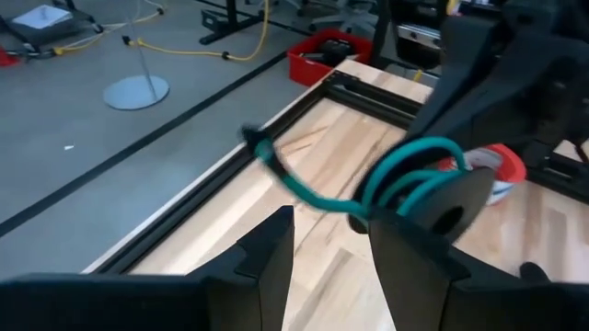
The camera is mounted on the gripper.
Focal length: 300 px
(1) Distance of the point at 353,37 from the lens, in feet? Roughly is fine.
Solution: 8 feet
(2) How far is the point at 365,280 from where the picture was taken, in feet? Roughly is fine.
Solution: 1 foot
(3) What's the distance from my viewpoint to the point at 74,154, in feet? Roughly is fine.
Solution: 5 feet
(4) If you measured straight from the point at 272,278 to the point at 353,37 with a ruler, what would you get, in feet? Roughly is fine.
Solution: 8 feet
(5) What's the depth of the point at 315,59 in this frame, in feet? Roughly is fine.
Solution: 7 feet
